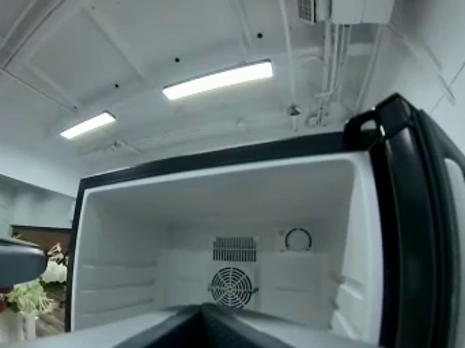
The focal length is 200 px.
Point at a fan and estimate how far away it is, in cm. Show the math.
Location: (233, 286)
Opposite edges: (211, 280), (251, 293)
Span in pixels = √((251 - 211)² + (293 - 280)²) = 42 px
True span ≈ 8.0 cm
Depth = focal length × true span / span in pixels = 200 × 8.0 / 42 = 38.1 cm
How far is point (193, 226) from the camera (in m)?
0.435
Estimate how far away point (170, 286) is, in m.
0.424
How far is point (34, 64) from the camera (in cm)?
212.7
